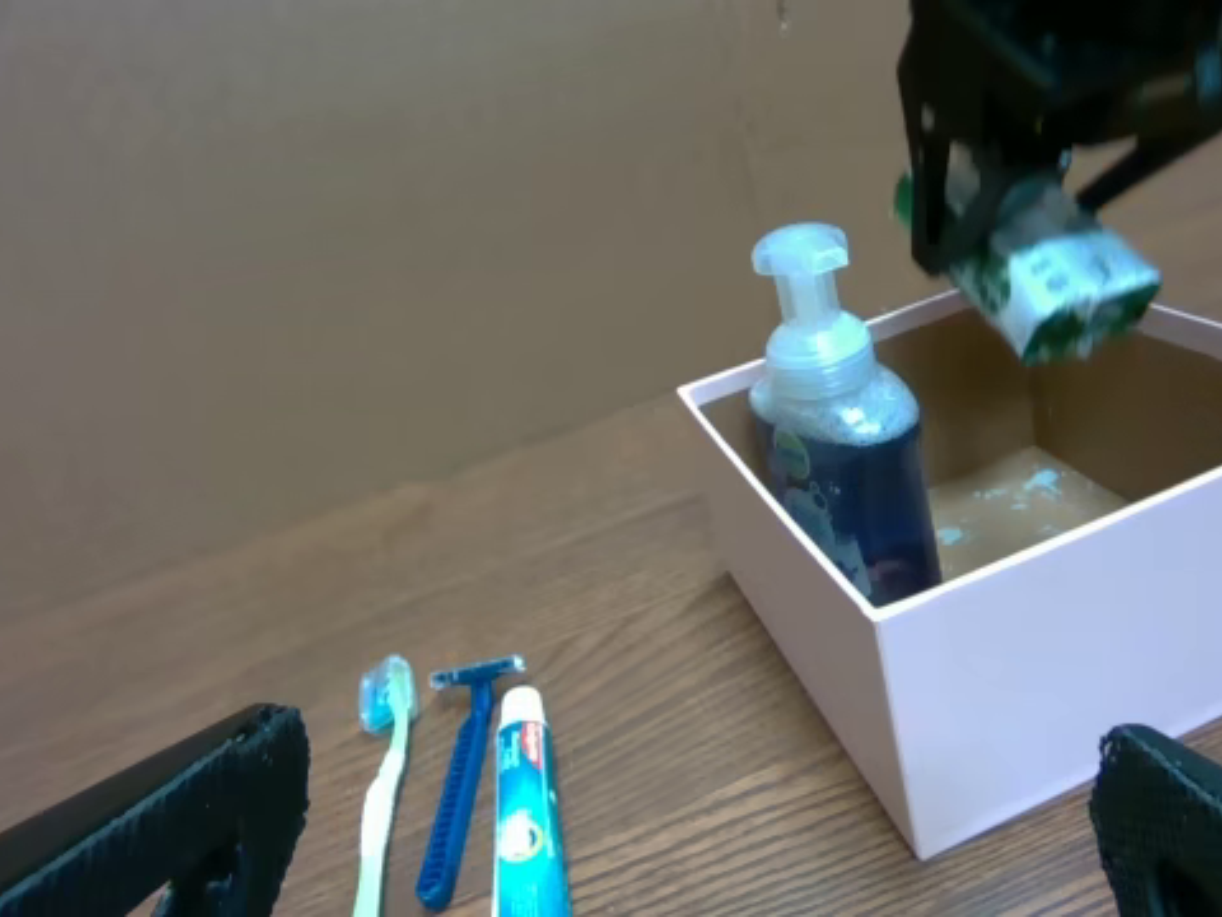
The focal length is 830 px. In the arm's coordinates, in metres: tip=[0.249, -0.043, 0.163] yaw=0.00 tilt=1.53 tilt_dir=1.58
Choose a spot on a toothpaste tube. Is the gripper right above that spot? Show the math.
Toothpaste tube: pixel (528, 880)
Where the gripper would land: below the image
Gap right in the image ≈ -0.095 m
Gap up in the image ≈ 0.104 m
Image right, in the arm's axes = (cos(yaw), sin(yaw)) = (cos(0.00), sin(0.00)) = (1.000, 0.000)
Image up, in the arm's axes = (-sin(yaw), cos(yaw)) = (0.000, 1.000)
Move = gap right × image right + gap up × image up = -0.095 × (1.000, 0.000) + 0.104 × (0.000, 1.000) = (-0.095, 0.104) m
New position = tip + move = (0.249, -0.043) + (-0.095, 0.104) = (0.154, 0.061) m
Distance to move = √((-0.095)² + 0.104²) = 0.141 m
Lined up (within 0.02 m)? 0.141 ≥ 0.02, so no
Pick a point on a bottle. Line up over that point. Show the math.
Bottle: pixel (833, 406)
Where the gripper would land: below the image
Gap right in the image ≈ 0.034 m
Gap up in the image ≈ 0.200 m
Image right, in the arm's axes = (cos(yaw), sin(yaw)) = (cos(0.00), sin(0.00)) = (1.000, 0.000)
Image up, in the arm's axes = (-sin(yaw), cos(yaw)) = (0.000, 1.000)
Move = gap right × image right + gap up × image up = 0.034 × (1.000, 0.000) + 0.200 × (0.000, 1.000) = (0.034, 0.200) m
New position = tip + move = (0.249, -0.043) + (0.034, 0.200) = (0.283, 0.157) m
Distance to move = √(0.034² + 0.200²) = 0.203 m
Lined up before moving (within 0.02 m)? 0.203 ≥ 0.02, so no
